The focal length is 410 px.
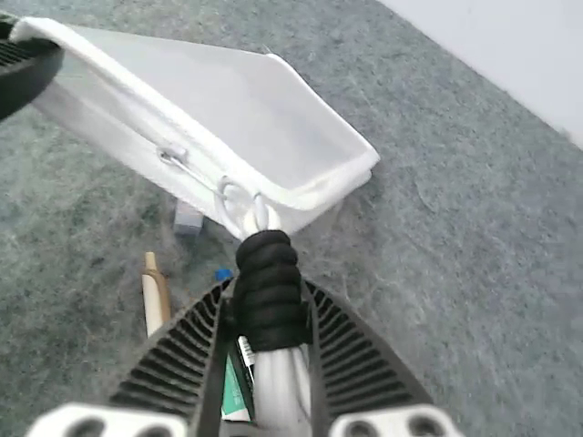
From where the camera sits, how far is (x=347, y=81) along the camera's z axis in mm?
374

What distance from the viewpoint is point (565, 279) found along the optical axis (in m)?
0.309

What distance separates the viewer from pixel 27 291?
0.229 metres

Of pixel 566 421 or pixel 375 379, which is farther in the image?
pixel 566 421

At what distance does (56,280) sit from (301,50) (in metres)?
0.281

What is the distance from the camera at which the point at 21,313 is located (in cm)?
22.3

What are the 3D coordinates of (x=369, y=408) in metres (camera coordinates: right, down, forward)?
(0.014, 0.037, 0.080)

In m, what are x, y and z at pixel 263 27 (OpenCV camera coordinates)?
(-0.034, -0.181, 0.390)

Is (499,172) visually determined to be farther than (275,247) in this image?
Yes

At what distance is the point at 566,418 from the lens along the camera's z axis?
0.834 ft

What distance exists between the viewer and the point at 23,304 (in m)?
0.225

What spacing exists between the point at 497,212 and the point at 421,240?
0.083 m

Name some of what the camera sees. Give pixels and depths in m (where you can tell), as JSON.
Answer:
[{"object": "zip slider", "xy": [172, 156]}, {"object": "small grey eraser", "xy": [188, 218], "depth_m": 0.261}, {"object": "black-wrapped pull cord", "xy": [264, 272]}]

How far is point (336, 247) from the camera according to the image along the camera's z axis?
27.9cm

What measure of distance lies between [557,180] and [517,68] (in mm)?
114

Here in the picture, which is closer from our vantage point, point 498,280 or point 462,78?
point 498,280

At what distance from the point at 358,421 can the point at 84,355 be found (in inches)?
7.69

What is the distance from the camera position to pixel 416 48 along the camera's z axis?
427 millimetres
